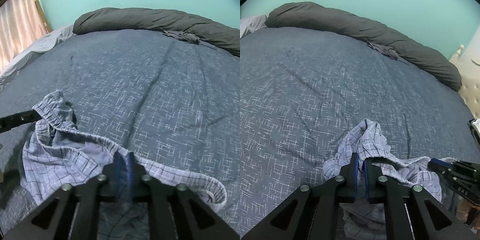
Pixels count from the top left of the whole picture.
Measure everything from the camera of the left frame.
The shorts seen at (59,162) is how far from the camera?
The distance from the camera to the shorts seen at (59,162) is 5.3 inches.
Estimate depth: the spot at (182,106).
The z-distance from the camera to the spot at (182,106) is 6.4 inches.
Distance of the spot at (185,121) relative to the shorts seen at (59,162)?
The distance separating the shorts seen at (59,162) and the spot at (185,121) is roughly 7.4 inches.
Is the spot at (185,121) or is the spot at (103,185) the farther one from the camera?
Between the spot at (185,121) and the spot at (103,185), the object deeper in the scene is the spot at (185,121).
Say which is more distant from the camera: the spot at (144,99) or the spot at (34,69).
Looking at the spot at (144,99) and the spot at (34,69), the one further back is the spot at (34,69).
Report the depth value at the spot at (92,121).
The camera sees the spot at (92,121) at a depth of 6.9 inches.
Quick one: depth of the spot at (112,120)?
From where the picture was taken, the spot at (112,120) is about 6.6 inches away.
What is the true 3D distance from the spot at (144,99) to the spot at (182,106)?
The actual distance between the spot at (144,99) and the spot at (182,106) is close to 2.5 inches.
